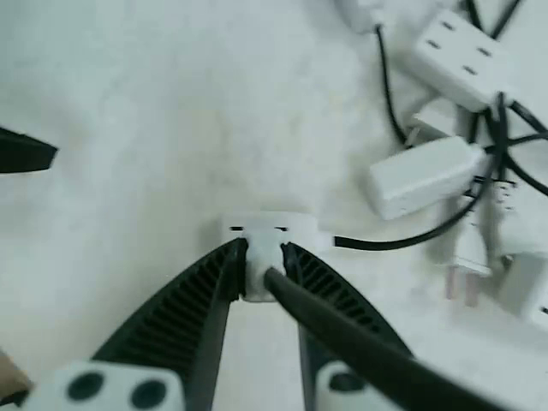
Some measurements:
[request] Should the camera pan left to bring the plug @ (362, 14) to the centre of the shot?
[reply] no
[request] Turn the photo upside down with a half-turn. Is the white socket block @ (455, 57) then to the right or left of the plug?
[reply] left
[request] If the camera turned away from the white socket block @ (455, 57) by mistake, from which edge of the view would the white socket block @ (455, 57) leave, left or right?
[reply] right
